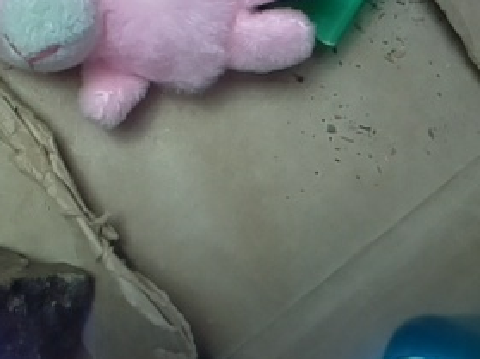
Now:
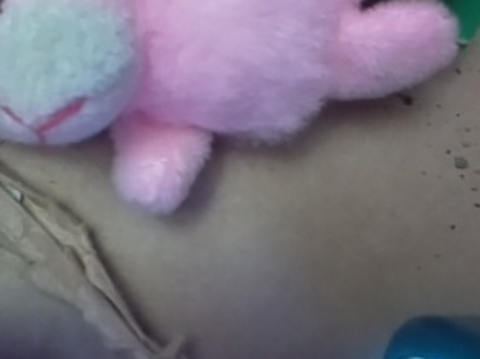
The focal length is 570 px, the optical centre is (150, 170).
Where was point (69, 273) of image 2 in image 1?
[41, 163]
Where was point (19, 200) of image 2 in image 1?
[15, 108]
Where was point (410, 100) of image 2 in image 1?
[301, 79]
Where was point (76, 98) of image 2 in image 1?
[54, 45]
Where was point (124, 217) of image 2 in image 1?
[86, 130]
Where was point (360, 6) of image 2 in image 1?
[252, 10]
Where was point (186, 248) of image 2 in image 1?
[126, 158]
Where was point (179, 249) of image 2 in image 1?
[121, 158]
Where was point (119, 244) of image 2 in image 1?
[80, 148]
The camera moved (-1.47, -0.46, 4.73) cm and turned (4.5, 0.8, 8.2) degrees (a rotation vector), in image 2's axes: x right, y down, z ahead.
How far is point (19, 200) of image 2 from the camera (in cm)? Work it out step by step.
Same point in image 1: (15, 108)
Lens distortion: small
Without the rotation = (15, 108) rotated by (-4.5, -0.8, -8.2) degrees = (3, 173)
Parallax in y = 173 - 200 = -27 px
Pixels from centre = 173 - 170 = 3 px
Depth = (focal length * move down - pixels from centre * move ahead) / parallax = (570 * (-0.46) - 3 * 4.73) / (-27) = (-262.2 - 14.19) / (-27) = -276.39 / (-27) = 10.2 cm
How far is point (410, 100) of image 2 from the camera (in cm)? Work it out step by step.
Same point in image 1: (301, 79)
Lens distortion: small
Without the rotation = (301, 79) rotated by (-4.5, -0.8, -8.2) degrees = (280, 105)
Parallax in x = 280 - 410 = -130 px
Pixels from centre = 280 - 150 = 130 px
Depth = (focal length * move right - pixels from centre * move ahead) / parallax = (570 * (-1.47) - 130 * 4.73) / (-130) = (-837.9 - 614.9) / (-130) = -1452.8 / (-130) = 11.2 cm
